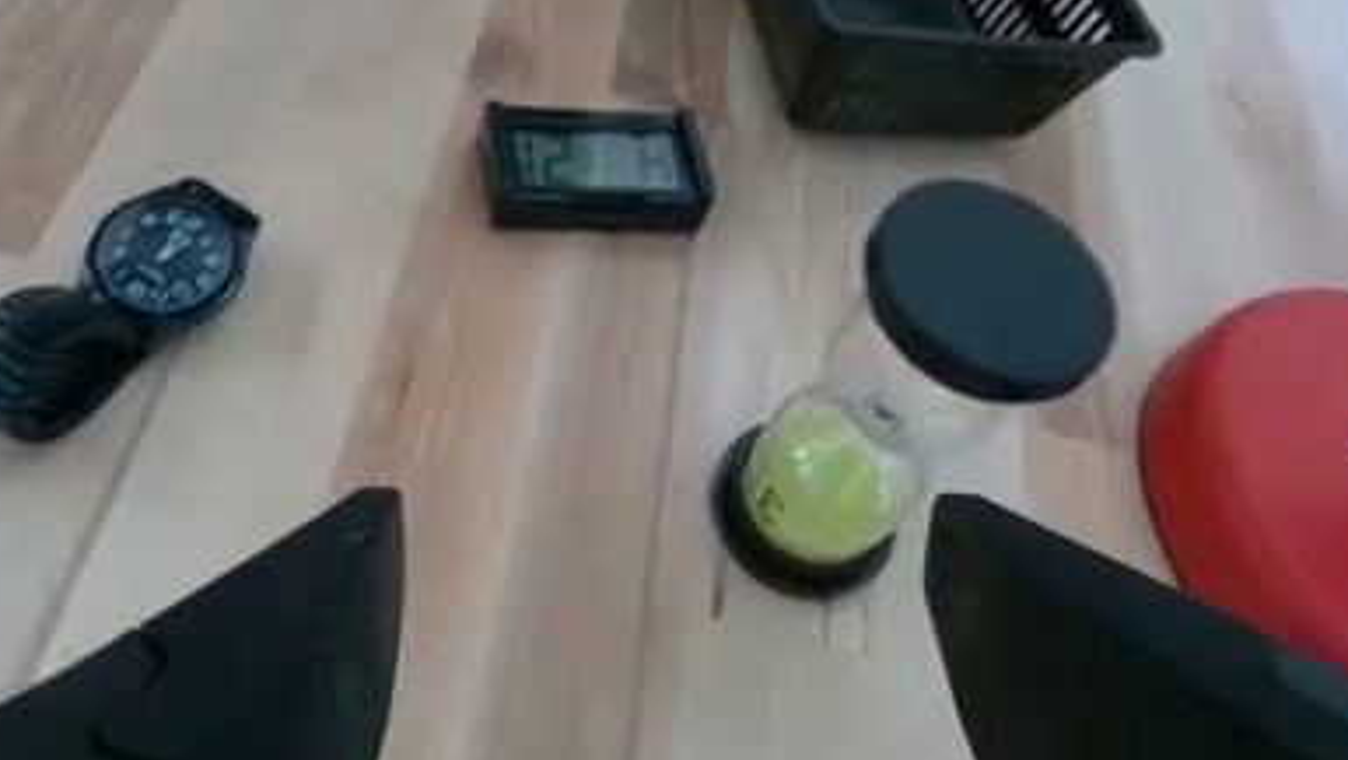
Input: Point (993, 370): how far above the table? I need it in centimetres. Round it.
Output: It's 10 cm up.
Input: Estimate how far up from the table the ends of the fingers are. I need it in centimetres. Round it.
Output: The drop is 14 cm.
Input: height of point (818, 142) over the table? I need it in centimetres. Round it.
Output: It's 0 cm up.
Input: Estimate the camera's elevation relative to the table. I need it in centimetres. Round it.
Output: The camera is at 24 cm.
